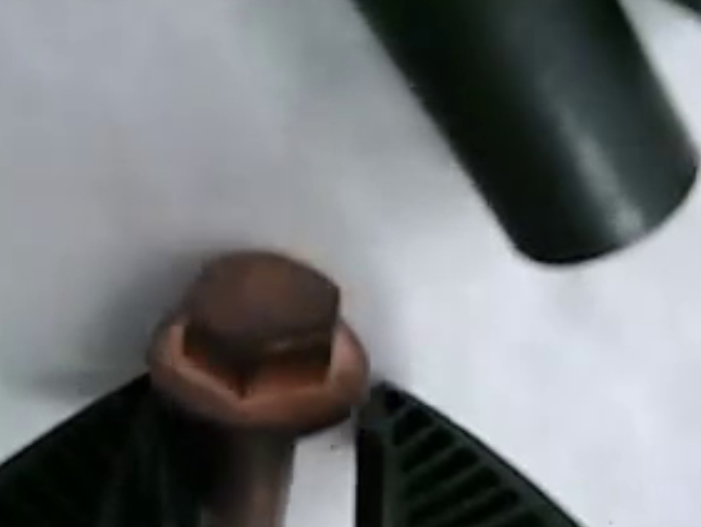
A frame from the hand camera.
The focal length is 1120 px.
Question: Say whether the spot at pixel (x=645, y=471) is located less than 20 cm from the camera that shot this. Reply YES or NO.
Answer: YES

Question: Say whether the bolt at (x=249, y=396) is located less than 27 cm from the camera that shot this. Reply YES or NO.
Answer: YES

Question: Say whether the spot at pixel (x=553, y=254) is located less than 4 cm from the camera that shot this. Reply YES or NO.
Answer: NO

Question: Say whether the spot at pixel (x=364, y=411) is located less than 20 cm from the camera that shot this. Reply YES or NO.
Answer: YES

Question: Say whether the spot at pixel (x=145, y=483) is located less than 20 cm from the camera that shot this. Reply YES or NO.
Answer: YES

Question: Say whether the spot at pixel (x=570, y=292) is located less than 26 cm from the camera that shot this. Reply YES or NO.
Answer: YES

